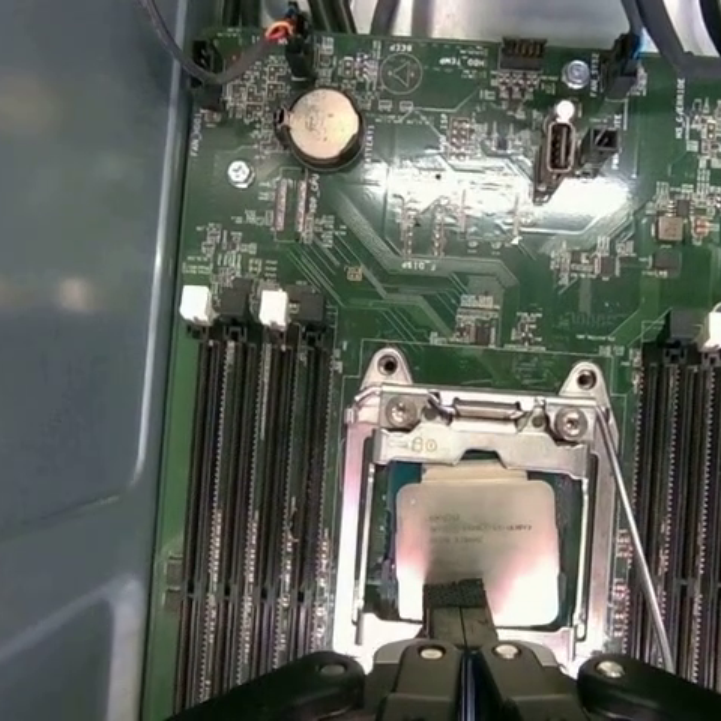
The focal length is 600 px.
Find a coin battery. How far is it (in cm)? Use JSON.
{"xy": [320, 123], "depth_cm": 16.6}
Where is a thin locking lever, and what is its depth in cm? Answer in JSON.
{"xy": [631, 526], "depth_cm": 16.4}
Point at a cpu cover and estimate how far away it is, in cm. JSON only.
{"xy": [467, 416], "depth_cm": 16.3}
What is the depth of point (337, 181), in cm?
17.1
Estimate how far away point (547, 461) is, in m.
0.161
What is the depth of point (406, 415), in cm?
16.2
